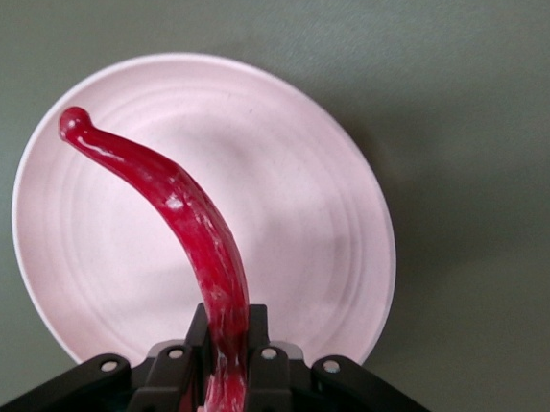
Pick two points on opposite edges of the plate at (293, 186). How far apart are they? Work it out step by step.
Actual size ≈ 18.5 cm
Opposite edges: (12, 210), (386, 208)
Size in pixels = √((386 - 12)² + (210 - 208)²) = 374 px
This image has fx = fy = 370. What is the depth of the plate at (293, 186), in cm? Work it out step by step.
Distance = focal length × actual size / size in pixels = 370 × 18.5 / 374 = 18.3 cm
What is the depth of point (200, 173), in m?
0.19
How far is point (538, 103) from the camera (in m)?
0.16
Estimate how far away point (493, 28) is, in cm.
15.5
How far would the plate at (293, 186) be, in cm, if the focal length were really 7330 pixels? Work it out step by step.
Distance = focal length × actual size / size in pixels = 7330 × 18.5 / 374 = 362.6 cm
